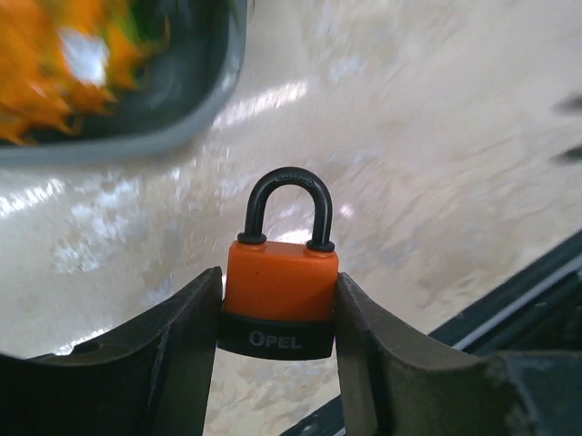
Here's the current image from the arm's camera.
<question>For pixel (243, 174) and pixel (95, 117), which is farther from the camera?</question>
<answer>pixel (243, 174)</answer>
<question>How far is pixel (486, 331) from where the picture was taken? Round it. Write numbers in words.</question>
<answer>thirty-two centimetres</answer>
<question>Please give distance of pixel (140, 84) from pixel (486, 331). Round it. Write numbers in words.</question>
<answer>thirty-four centimetres</answer>
<question>Pixel (525, 325) closer than 20 centimetres to the lens? Reply YES or NO.</question>
<answer>NO</answer>
<question>Need depth of pixel (140, 84) from the camera. Round it. Write numbers in words.</question>
<answer>seventeen centimetres</answer>
